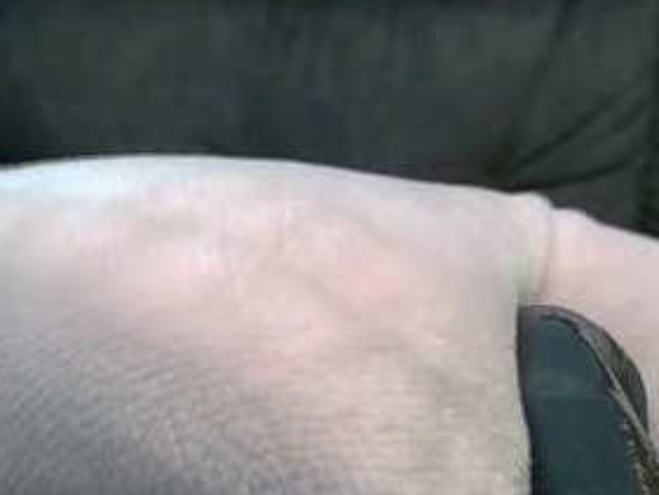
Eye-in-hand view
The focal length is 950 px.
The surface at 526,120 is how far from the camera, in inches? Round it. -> 34 inches
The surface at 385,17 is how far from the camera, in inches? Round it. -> 34 inches
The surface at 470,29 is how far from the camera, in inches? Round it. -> 34 inches
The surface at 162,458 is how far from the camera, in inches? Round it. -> 2 inches
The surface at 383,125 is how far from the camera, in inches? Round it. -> 34 inches
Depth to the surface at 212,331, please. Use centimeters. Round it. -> 6 centimeters
